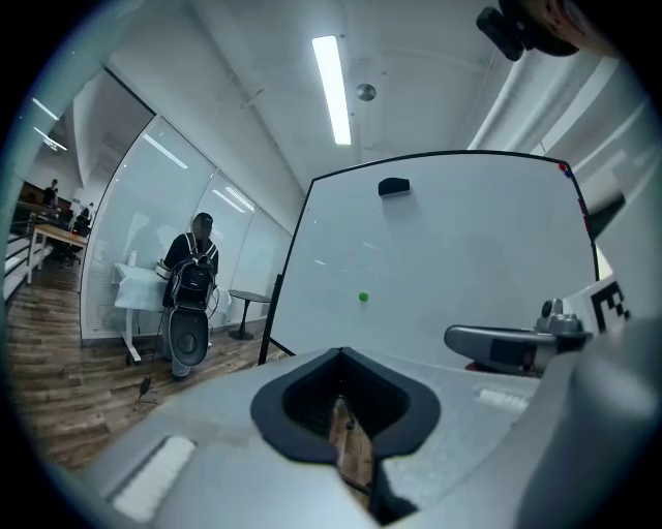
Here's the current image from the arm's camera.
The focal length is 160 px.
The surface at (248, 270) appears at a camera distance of 2.74 m.
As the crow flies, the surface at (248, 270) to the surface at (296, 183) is 2.25 m.
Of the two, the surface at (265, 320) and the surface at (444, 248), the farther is the surface at (265, 320).
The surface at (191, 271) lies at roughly 0.89 m from the camera.
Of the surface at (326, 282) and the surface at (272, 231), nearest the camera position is the surface at (326, 282).
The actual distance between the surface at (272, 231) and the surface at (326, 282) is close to 3.00 m.
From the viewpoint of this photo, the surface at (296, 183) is 3.35 m away.
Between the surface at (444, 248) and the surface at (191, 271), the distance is 1.42 m.
